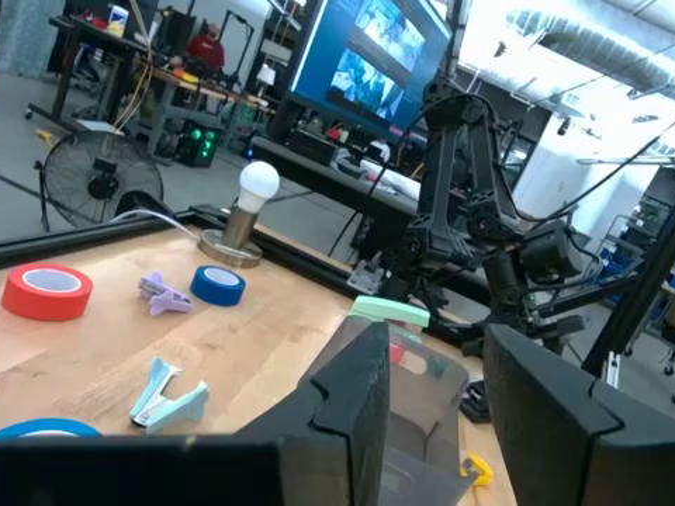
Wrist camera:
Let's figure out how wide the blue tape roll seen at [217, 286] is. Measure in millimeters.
around 60 mm
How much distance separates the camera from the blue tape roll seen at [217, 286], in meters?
around 0.542 m
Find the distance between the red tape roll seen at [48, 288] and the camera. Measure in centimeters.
around 38.9 cm
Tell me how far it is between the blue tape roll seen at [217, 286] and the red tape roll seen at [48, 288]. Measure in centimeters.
around 17.6 cm
